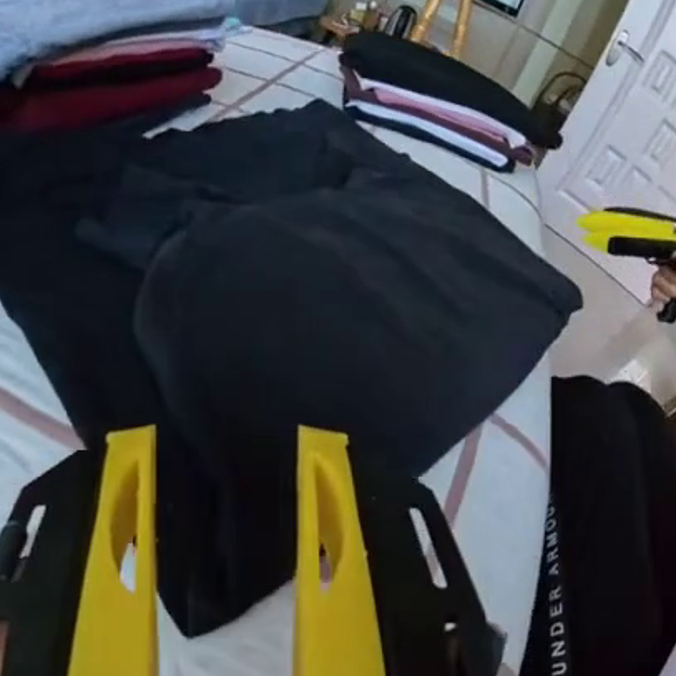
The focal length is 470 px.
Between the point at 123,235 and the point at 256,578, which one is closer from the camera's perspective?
the point at 256,578

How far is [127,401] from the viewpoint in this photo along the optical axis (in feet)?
0.845

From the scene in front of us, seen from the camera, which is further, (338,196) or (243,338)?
(338,196)

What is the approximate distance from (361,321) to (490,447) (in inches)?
5.54

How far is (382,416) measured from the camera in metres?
0.315

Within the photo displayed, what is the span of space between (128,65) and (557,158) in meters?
2.248

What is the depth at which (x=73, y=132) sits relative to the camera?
1.329ft

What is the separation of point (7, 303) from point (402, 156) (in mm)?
524

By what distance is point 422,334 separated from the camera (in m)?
0.380

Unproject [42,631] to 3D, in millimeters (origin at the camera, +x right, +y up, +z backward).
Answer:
(-45, -46, -53)

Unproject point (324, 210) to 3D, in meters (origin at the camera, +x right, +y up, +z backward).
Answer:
(-0.009, 0.121, -0.446)

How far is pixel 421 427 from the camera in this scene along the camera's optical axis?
32.1 centimetres

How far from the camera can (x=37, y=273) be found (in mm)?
296

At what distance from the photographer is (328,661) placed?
0.061m

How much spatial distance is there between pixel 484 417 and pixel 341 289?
14.6 centimetres

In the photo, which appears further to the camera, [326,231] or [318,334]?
[326,231]

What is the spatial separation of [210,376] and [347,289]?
0.480 feet

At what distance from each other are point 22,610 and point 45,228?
35.5 centimetres

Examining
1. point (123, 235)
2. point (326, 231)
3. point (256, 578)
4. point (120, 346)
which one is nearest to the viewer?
point (256, 578)

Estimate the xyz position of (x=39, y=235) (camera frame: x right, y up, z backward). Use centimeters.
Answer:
(-22.9, 9.3, -32.0)

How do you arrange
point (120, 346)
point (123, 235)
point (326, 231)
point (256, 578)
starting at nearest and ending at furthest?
point (256, 578), point (120, 346), point (123, 235), point (326, 231)

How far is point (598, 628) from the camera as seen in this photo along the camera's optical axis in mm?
349

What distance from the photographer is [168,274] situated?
31.5 cm
